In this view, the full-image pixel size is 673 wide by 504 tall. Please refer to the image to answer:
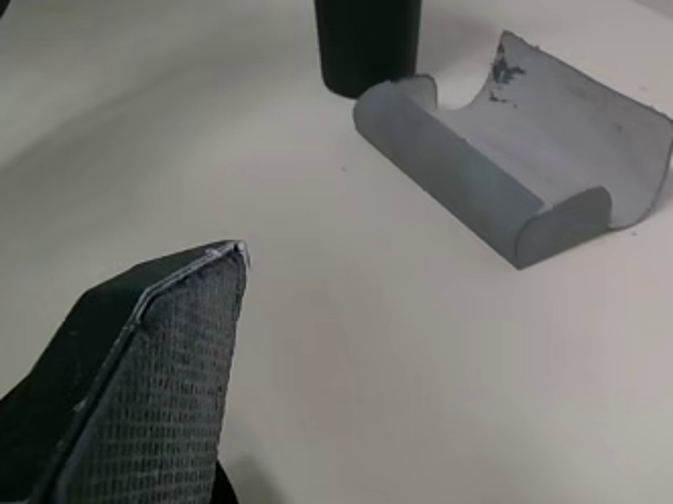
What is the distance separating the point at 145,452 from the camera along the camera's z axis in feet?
0.241

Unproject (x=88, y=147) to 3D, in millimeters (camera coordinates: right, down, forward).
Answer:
(-129, -56, 444)

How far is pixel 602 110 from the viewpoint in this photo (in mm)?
411

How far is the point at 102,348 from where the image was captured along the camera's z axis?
0.071 metres

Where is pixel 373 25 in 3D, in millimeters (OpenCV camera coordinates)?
(23, -135, 473)

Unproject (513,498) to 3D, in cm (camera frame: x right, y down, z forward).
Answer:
(5.5, 7.6, 24.6)

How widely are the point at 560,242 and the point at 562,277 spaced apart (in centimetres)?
2.0

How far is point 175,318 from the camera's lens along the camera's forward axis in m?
0.082

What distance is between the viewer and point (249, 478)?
0.262 meters

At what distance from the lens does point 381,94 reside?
1.433 ft

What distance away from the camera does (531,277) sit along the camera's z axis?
34.4cm

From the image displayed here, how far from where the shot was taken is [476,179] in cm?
37.3

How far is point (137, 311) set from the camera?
7.6cm
